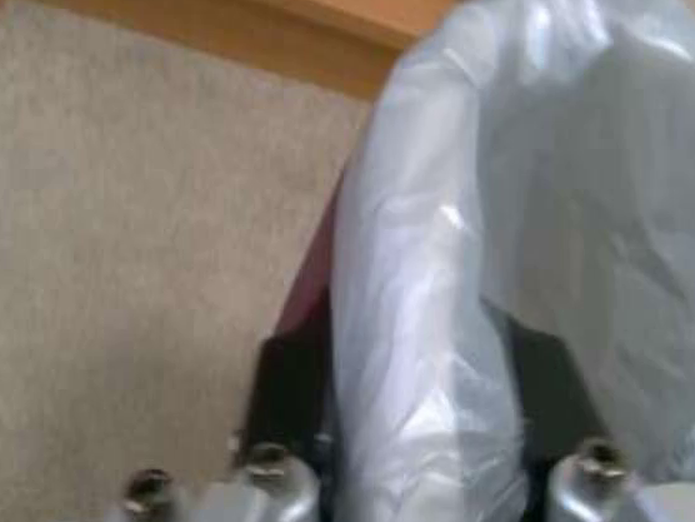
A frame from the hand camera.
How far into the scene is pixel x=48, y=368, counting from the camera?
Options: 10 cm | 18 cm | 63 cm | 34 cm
34 cm
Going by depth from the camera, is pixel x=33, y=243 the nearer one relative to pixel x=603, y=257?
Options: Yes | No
No
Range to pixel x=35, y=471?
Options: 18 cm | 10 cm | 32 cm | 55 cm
32 cm
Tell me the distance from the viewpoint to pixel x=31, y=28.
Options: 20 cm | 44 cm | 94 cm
44 cm
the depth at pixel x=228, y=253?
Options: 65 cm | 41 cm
41 cm
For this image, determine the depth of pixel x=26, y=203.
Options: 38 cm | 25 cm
38 cm
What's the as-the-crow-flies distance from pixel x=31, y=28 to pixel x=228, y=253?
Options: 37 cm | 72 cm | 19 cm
19 cm
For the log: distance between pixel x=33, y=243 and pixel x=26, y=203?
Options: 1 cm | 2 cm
2 cm
